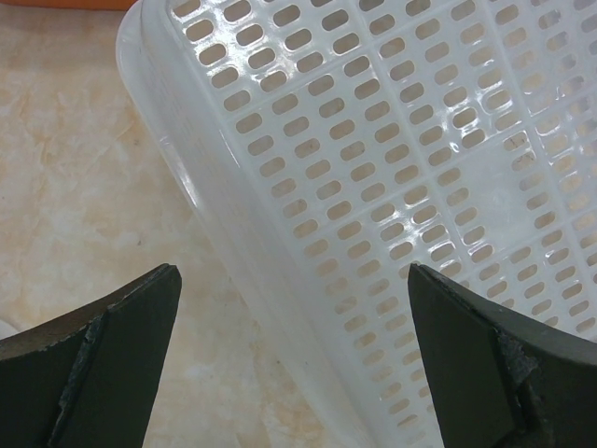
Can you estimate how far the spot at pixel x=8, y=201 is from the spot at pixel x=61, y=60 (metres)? 0.159 m
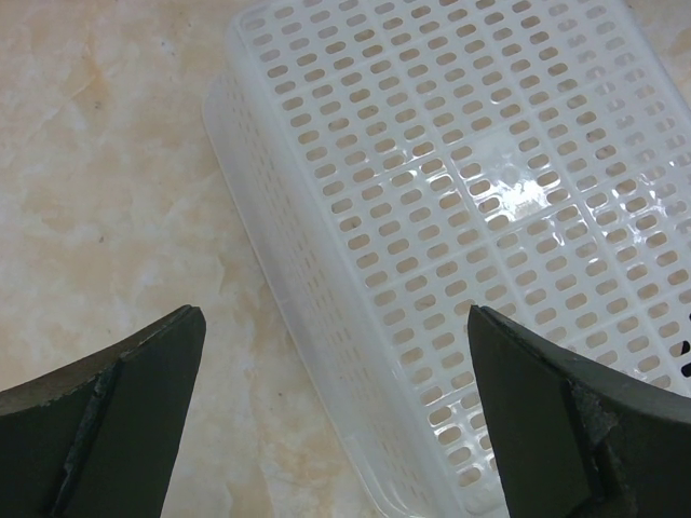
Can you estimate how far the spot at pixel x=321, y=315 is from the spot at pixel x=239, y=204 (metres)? 0.096 m
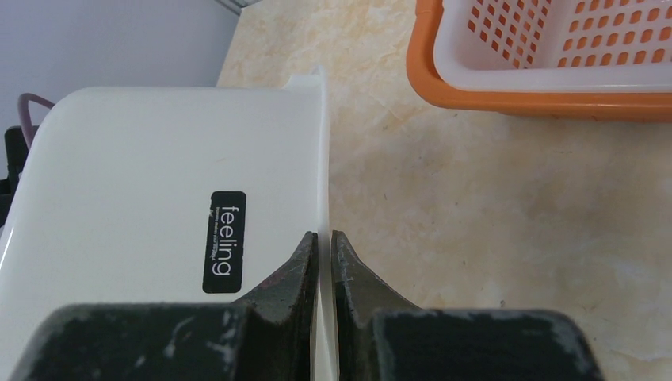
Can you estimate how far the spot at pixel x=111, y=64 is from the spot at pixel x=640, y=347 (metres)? 0.899 m
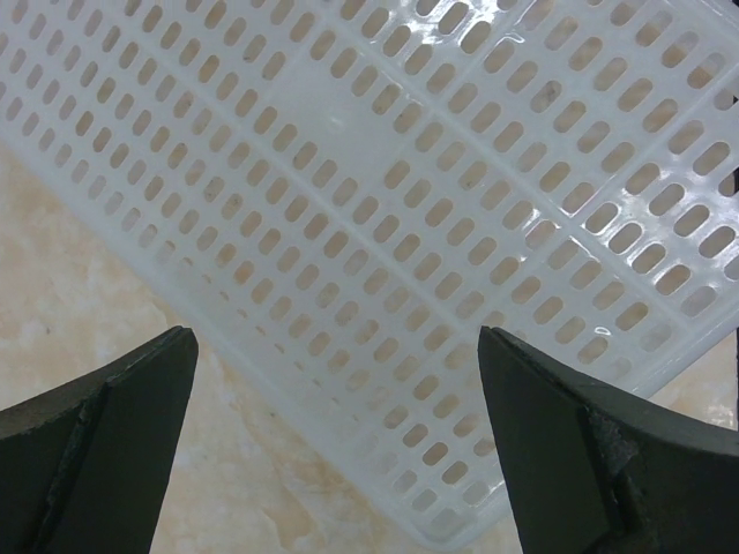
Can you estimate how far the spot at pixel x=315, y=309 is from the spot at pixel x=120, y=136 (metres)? 0.099 m
